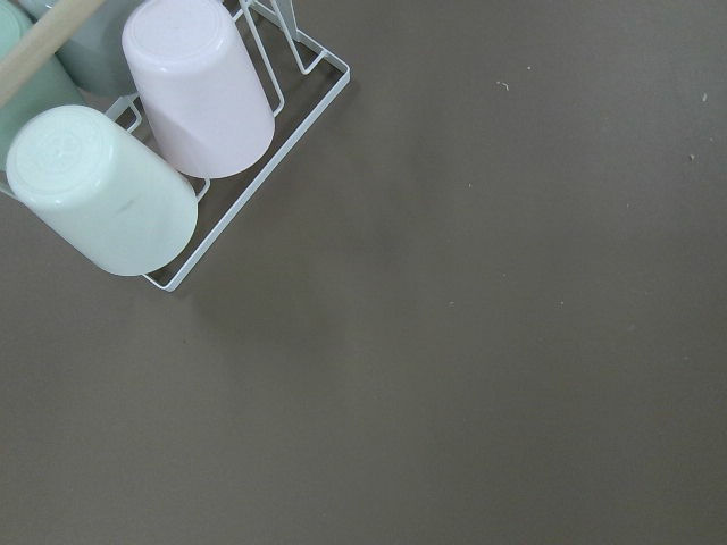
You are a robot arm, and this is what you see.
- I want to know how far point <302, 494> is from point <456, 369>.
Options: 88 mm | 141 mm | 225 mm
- 141 mm
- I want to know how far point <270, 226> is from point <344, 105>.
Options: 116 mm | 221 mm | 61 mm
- 116 mm
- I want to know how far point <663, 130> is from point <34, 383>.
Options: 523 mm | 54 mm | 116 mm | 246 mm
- 523 mm
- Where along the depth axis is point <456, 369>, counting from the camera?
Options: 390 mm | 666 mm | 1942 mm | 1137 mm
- 390 mm
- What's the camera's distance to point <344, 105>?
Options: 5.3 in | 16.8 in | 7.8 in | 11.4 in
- 16.8 in
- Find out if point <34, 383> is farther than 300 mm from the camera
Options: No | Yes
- Yes
